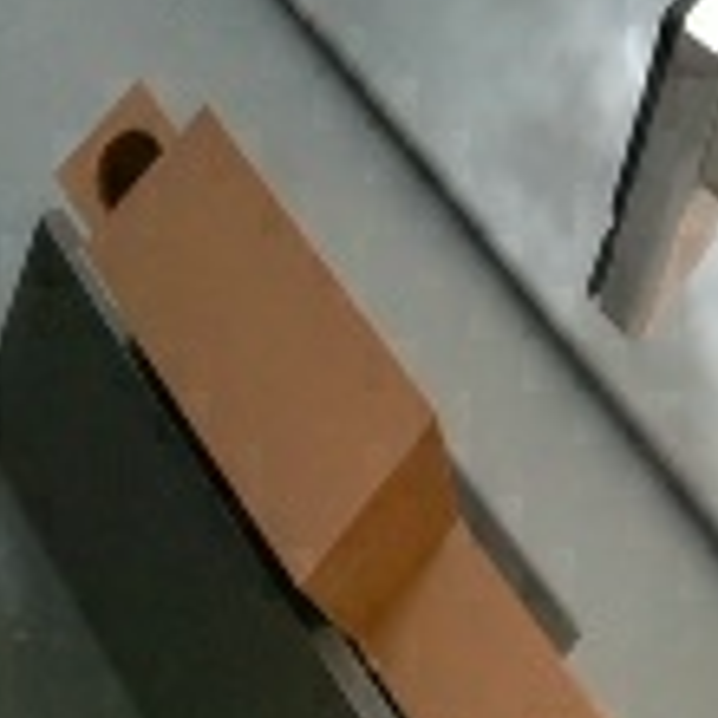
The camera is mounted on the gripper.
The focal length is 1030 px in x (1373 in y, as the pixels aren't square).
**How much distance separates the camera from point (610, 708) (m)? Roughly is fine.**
0.30

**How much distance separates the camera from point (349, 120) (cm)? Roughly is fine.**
43

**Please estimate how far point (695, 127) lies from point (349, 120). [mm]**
299

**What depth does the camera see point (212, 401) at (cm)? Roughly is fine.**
17

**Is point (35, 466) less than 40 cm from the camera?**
yes

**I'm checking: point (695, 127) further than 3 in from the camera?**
yes

